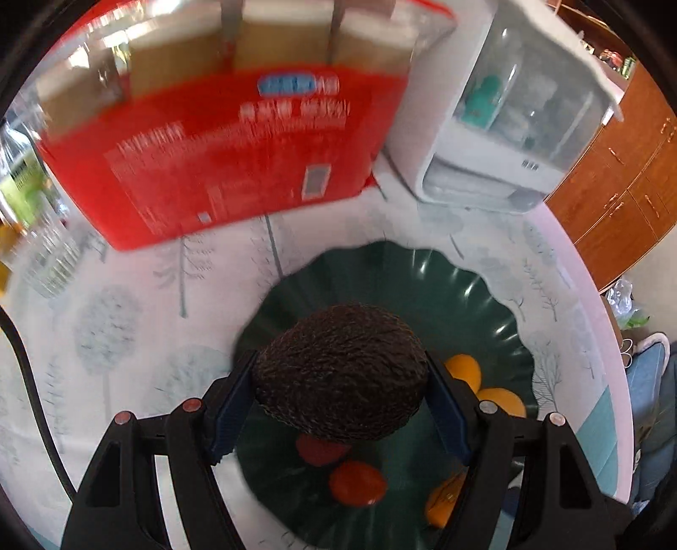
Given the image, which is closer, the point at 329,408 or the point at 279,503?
the point at 329,408

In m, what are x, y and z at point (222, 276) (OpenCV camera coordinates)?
(-0.094, -0.009, 0.200)

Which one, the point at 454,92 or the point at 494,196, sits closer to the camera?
the point at 454,92

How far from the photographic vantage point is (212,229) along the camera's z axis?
0.219m

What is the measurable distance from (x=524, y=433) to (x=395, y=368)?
54 mm

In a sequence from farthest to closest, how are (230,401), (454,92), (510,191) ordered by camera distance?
(510,191), (454,92), (230,401)

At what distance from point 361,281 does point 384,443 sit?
0.395 feet

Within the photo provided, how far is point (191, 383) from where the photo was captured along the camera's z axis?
155mm

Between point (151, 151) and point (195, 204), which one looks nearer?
point (151, 151)

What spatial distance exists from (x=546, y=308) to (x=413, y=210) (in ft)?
0.695

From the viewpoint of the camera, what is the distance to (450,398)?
7.9cm

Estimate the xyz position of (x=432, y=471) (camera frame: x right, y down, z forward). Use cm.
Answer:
(6.9, 13.4, 14.5)

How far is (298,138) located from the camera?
0.162m

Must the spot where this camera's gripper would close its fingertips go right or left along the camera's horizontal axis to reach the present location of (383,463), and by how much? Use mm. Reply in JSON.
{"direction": "right", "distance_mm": 32}

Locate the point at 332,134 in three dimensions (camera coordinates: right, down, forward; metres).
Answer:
(-0.003, -0.112, 0.168)

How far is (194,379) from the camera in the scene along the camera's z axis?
6.18 inches

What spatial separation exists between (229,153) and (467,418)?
7.56 inches

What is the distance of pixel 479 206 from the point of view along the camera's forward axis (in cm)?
30.3

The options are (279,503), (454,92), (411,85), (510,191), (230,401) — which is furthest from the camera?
(510,191)

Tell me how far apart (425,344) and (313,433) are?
125mm

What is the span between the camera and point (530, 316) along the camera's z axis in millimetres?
234

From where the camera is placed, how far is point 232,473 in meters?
0.130

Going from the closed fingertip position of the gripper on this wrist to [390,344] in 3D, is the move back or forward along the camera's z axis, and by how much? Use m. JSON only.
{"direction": "back", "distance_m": 0.035}

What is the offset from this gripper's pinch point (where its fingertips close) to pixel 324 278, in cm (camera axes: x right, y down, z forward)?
(-0.9, -4.1, 5.8)

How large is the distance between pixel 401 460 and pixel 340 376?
0.380 feet

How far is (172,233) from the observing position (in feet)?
0.646

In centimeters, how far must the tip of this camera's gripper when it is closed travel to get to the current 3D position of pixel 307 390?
4.3
